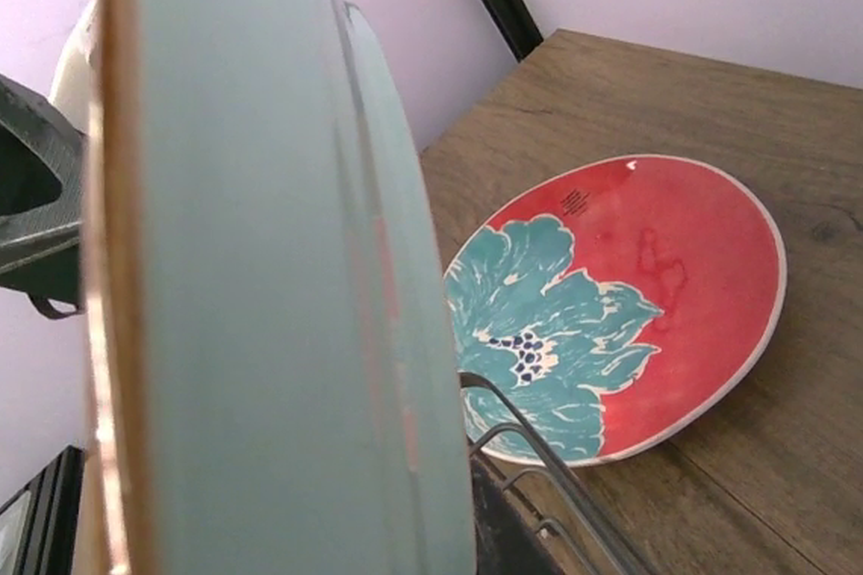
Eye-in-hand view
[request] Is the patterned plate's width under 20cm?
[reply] Yes
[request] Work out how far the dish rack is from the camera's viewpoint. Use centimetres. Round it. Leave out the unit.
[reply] 28
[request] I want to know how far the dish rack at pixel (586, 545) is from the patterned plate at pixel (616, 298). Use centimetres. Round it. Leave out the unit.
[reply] 14
